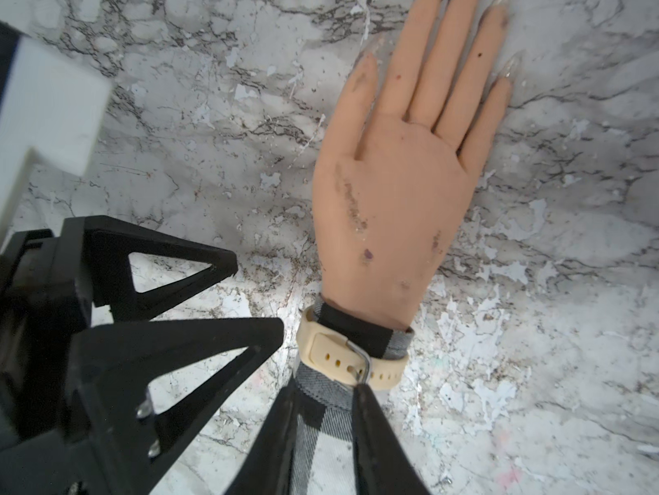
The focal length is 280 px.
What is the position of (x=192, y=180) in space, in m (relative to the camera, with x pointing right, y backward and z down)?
(-0.103, -0.203, -0.047)

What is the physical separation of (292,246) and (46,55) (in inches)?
5.54

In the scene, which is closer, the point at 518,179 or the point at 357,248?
the point at 357,248

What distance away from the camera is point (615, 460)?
16.5 cm

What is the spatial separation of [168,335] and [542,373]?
19.9cm

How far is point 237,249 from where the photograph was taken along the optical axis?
200 mm

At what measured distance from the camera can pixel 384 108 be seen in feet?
0.48

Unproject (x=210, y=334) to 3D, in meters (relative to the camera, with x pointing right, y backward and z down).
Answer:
(-0.045, -0.103, 0.031)

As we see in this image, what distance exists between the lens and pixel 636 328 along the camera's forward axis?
15.8 cm

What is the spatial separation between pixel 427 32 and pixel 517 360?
179 mm

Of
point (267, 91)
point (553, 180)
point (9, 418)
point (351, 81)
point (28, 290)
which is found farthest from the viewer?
point (267, 91)

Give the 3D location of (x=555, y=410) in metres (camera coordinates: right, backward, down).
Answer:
(0.131, -0.168, 0.089)

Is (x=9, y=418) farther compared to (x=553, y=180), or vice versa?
(x=553, y=180)

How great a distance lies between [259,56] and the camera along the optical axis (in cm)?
18.6

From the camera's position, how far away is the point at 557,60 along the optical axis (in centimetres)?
15.5

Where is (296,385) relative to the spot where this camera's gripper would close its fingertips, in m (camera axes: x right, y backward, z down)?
(-0.013, -0.042, 0.013)

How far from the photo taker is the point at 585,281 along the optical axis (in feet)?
0.53

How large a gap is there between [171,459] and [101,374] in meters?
0.05

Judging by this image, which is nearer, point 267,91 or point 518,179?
point 518,179

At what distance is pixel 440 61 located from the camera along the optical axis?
0.486 ft

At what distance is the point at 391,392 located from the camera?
18.7 centimetres

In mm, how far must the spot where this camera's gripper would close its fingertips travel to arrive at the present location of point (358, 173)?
93

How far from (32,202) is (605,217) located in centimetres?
42.4

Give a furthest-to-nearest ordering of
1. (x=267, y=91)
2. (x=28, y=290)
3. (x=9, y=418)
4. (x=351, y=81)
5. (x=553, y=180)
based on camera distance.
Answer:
(x=267, y=91)
(x=553, y=180)
(x=351, y=81)
(x=28, y=290)
(x=9, y=418)

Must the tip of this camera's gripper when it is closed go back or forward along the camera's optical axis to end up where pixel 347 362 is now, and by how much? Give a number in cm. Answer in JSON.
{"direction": "forward", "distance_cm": 3.5}

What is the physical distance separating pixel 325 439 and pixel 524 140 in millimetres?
218

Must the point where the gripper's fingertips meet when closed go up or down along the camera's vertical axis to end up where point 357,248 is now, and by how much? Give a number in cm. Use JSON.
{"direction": "up", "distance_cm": 5.0}
